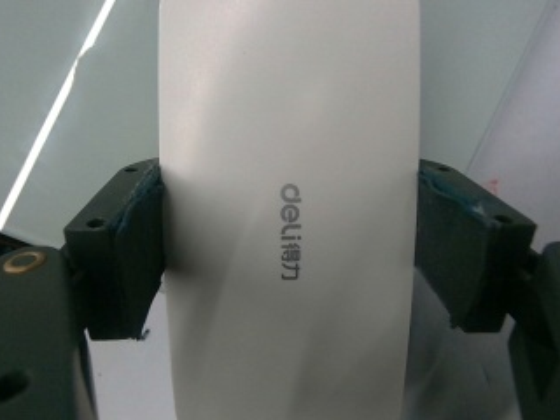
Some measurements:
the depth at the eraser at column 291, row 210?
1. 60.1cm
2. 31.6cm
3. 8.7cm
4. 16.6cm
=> 3.
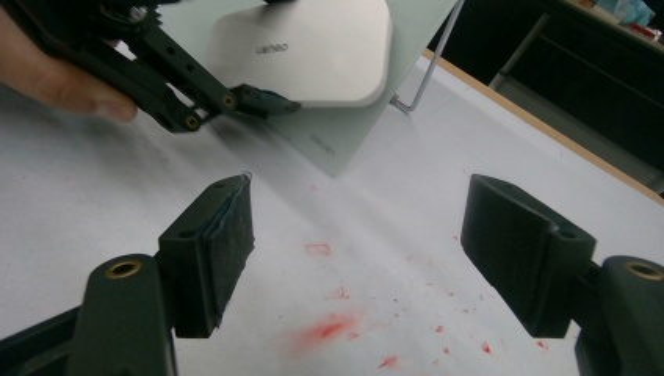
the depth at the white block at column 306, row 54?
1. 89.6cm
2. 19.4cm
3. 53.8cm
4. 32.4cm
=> 2.
